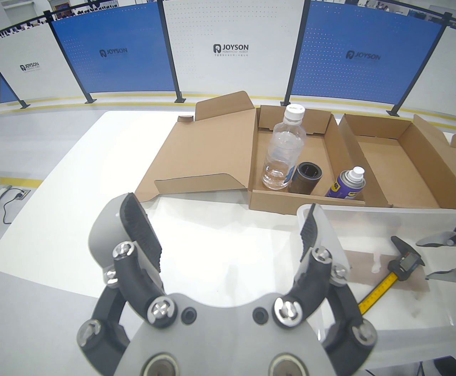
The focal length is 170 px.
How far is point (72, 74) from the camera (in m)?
2.310
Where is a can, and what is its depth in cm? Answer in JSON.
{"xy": [347, 185], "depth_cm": 28.8}
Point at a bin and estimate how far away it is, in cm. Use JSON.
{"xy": [373, 211], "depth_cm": 25.7}
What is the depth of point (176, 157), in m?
0.450
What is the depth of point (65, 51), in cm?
205.9
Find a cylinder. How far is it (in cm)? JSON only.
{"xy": [306, 172], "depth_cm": 36.0}
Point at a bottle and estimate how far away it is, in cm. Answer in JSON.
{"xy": [283, 149], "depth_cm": 30.5}
